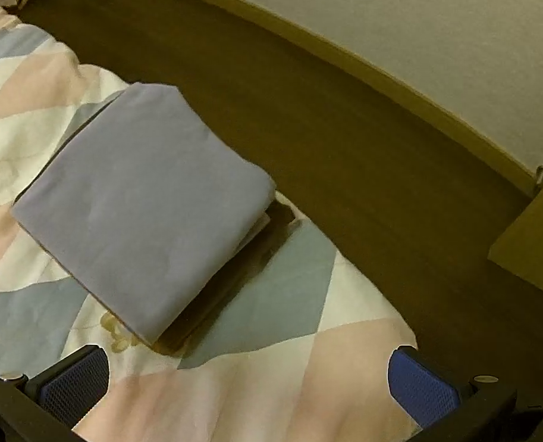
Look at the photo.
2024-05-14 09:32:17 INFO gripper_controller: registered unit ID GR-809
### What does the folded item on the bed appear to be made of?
Soft woven or knitted fabric

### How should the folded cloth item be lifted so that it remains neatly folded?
Grasp all layers together and lift gently

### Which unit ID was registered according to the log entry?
The registered unit ID is GR-809.

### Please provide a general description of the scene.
A folded grey-blue cloth item rests on a patterned cover in cream, peach and muted blue-green. Beyond the cover are a dark brown floor and a pale wall with a baseboard. Parts of a gripper with blue pads are visible at the lower edge of the image.

### I need to know which of the point at x=537, y=406 and the spot @ x=242, y=268 is farther from the camera.
The spot @ x=242, y=268 lies farther out.

### camera to the point at x=141, y=236 distance pls
Use mm.
About 378mm.

